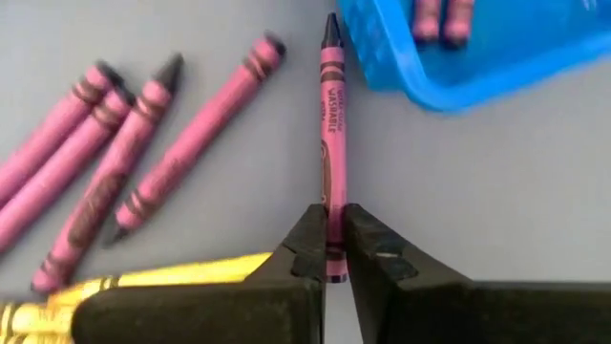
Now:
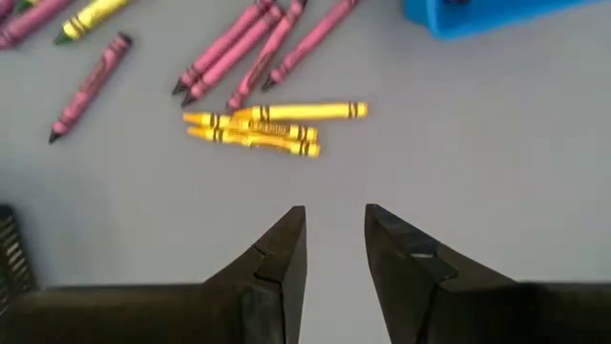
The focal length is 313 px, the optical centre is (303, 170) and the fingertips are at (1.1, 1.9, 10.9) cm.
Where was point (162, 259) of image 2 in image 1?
out of view
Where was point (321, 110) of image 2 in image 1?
[218, 272]
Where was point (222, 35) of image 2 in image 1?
[17, 156]
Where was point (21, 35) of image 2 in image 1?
out of view
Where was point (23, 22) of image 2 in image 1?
out of view
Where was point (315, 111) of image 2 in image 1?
[206, 272]
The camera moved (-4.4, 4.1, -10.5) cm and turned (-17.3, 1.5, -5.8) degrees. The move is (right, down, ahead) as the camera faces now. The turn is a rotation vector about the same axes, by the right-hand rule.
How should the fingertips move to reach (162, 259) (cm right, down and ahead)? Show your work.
Same point in image 1: out of view, so can't triangulate
Depth ≈ 25.1 cm
Right of the camera = (x − centre x) × depth ÷ focal length = (162 − 303) × 25.1 ÷ 313 = -11.3 cm
Down from the camera = (y − centre y) × depth ÷ focal length = (259 − 170) × 25.1 ÷ 313 = 7.1 cm
Offset = (right, down, depth) − fingertips = (-11.3, 7.1, 25.1) − (1.1, 1.9, 10.9) = (-12.4, 5.2, 14.2) cm
Between the fingers? no
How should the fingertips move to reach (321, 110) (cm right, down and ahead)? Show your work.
Same point in image 1: (218, 272)
Lens distortion: small
With the camera's turn undone = (218, 272) rotated by (17.3, -1.5, 5.8) degrees = (208, 166)
Parallax in x = 208 − 321 = -113 px
Pixels from centre = 208 − 303 = -95 px
Depth = (focal length × move right − pixels from centre × move ahead) ÷ parallax = (313 × (-4.4) − (-95) × (-10.5)) ÷ (-113) = (-1377.2 − 997.5) ÷ (-113) = -2374.7 ÷ (-113) = 21.0 cm
Right of the camera = (x − centre x) × depth ÷ focal length = (321 − 303) × 21.0 ÷ 313 = 1.2 cm
Down from the camera = (y − centre y) × depth ÷ focal length = (110 − 170) × 21.0 ÷ 313 = -4.0 cm
Offset = (right, down, depth) − fingertips = (1.2, -4.0, 21.0) − (1.1, 1.9, 10.9) = (0.1, -5.9, 10.1) cm
Between the fingers? no
